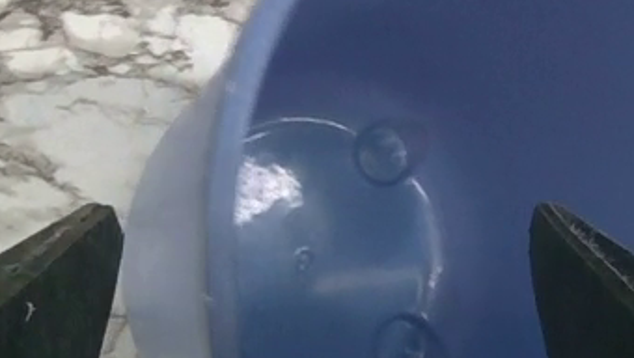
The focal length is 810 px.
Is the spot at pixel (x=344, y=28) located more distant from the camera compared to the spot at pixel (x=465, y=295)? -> nope
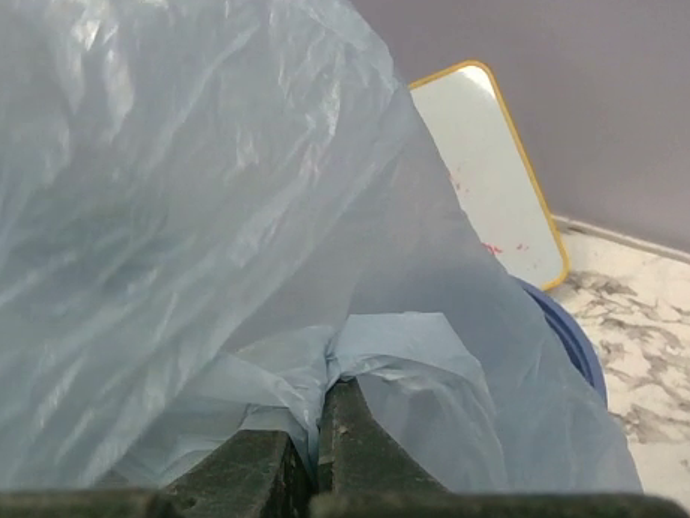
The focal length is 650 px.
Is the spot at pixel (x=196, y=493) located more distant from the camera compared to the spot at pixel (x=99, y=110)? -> nope
